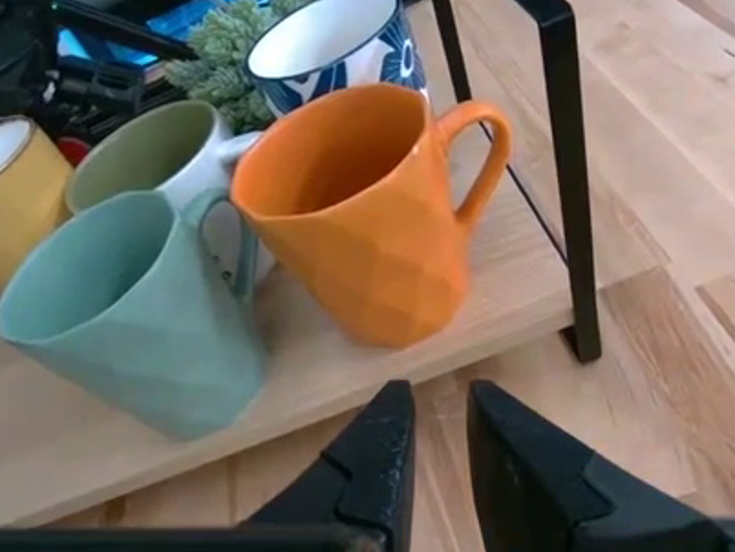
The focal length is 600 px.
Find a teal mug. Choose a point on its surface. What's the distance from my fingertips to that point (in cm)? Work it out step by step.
Where the fingertips would meet: at (446, 402), depth ≈ 10.9 cm
Teal mug: at (123, 311), depth ≈ 22.4 cm
Ahead = object depth - fingertip depth = 22.4 - 10.9 = 11.5 cm
Right of the fingertips ≈ -11.1 cm
Down from the fingertips ≈ -1.5 cm
Distance = √(ahead² + right² + down²) = √(11.5² + (-11.1)² + (-1.5)²) = 16.1 cm
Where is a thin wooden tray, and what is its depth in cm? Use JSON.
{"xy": [37, 454], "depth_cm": 33.1}
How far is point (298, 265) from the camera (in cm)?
24.3
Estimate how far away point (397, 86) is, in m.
0.252
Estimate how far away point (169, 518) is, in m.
0.329
